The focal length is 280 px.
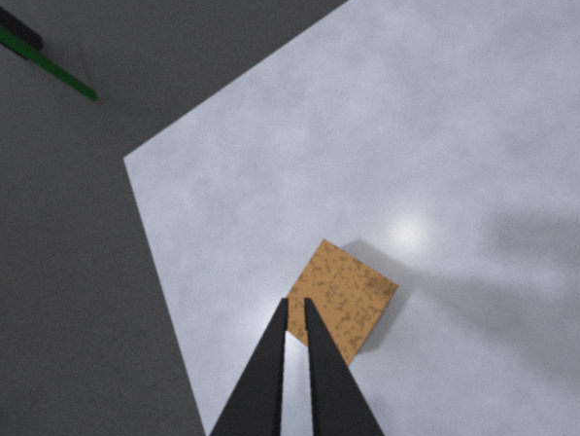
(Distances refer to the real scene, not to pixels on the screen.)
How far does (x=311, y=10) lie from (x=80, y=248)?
170.3 cm

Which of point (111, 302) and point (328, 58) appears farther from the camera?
point (111, 302)

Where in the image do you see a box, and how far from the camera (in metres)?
(339, 298), 0.201 metres

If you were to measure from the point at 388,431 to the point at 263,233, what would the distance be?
0.677 feet

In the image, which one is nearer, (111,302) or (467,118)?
(467,118)

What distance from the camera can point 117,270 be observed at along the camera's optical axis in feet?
4.53

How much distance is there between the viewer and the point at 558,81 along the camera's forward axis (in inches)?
9.77

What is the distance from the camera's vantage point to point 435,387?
8.70 inches

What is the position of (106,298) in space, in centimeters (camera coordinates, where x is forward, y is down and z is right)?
(136.0, 38.7, -88.2)

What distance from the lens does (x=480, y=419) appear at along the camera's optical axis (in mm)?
207

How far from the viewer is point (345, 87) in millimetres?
315

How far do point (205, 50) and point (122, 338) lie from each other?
5.007ft

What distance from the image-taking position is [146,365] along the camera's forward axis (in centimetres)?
120.5

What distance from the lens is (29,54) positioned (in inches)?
56.27

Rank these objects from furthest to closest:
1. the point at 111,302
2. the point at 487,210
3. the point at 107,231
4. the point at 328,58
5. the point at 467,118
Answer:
the point at 107,231, the point at 111,302, the point at 328,58, the point at 467,118, the point at 487,210

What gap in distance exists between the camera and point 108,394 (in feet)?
4.03

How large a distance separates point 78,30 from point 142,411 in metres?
2.44

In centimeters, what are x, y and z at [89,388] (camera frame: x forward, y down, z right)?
(126.4, 76.7, -89.7)
